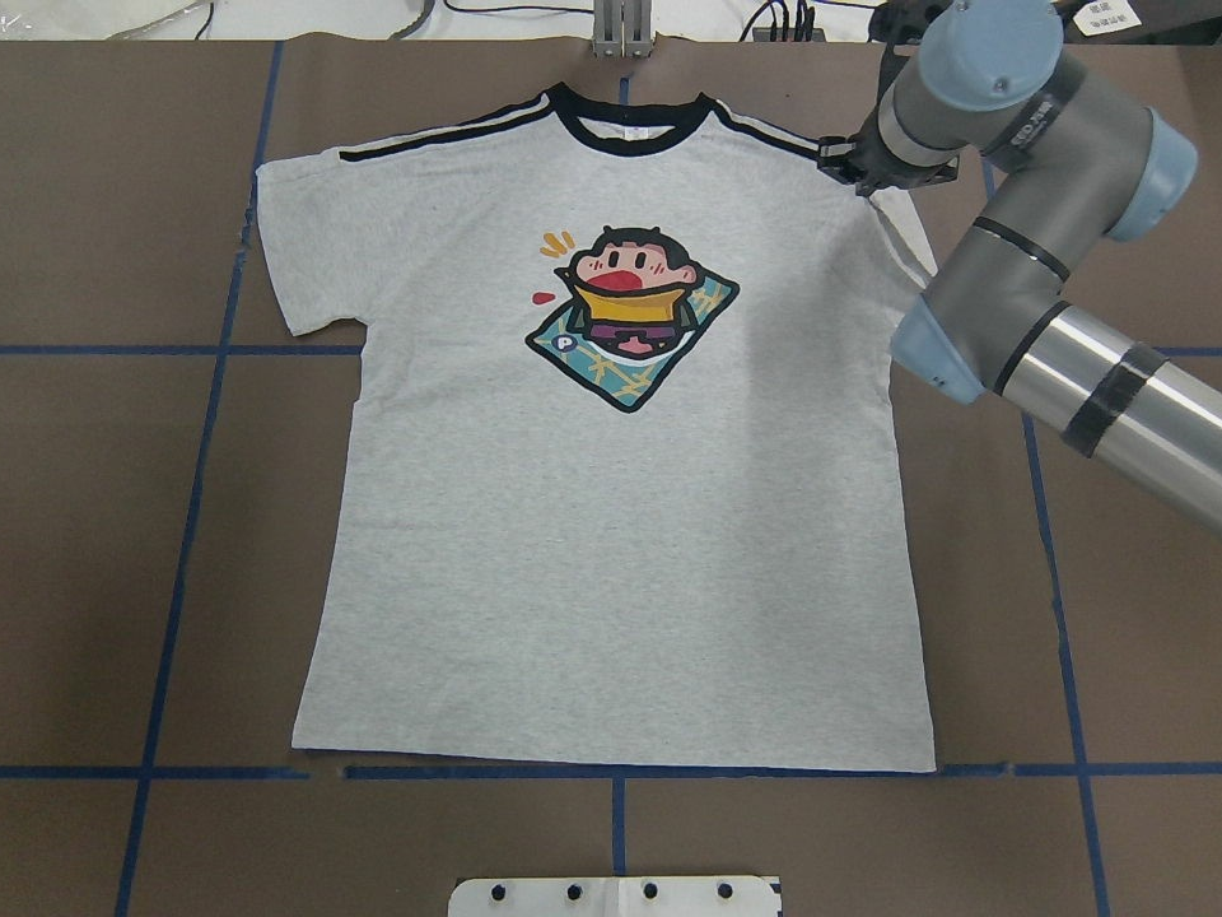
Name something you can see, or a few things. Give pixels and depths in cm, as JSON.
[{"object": "aluminium frame post", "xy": [621, 28], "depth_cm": 99.2}]
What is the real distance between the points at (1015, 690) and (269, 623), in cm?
66.6
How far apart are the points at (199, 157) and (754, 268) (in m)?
0.619
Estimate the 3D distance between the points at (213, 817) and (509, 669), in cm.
26.8
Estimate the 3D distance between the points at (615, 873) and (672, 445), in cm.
37.9
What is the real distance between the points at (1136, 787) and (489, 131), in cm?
90.1
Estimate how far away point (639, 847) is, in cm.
73.6
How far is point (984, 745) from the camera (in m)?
0.768
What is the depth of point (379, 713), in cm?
76.5
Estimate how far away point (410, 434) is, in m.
0.863
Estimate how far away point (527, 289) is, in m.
0.926
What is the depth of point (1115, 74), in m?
1.029
